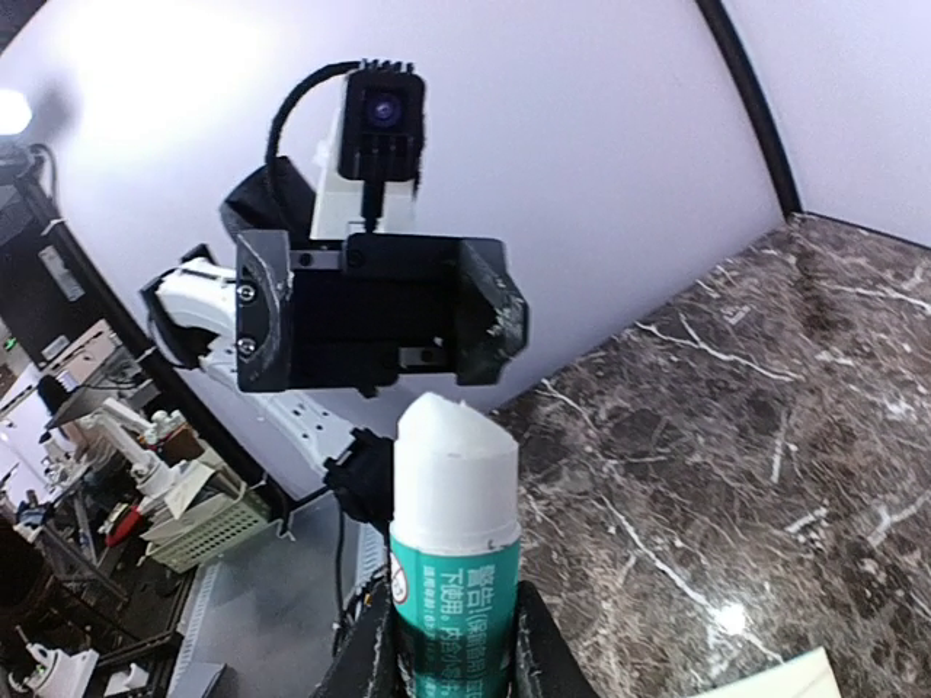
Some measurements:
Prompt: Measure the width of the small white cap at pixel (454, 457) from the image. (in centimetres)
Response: I'd say 2.0 centimetres.

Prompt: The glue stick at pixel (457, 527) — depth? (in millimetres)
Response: Roughly 73 millimetres from the viewpoint.

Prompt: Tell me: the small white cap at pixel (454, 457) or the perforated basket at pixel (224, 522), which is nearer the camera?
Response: Going with the small white cap.

